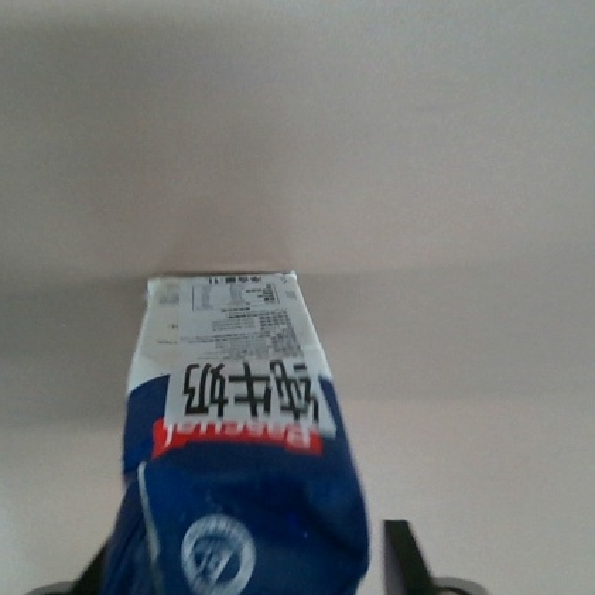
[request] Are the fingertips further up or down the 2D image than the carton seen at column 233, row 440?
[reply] Down.
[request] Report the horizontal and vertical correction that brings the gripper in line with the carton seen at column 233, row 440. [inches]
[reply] Left 0.2 inches / up 1.5 inches.
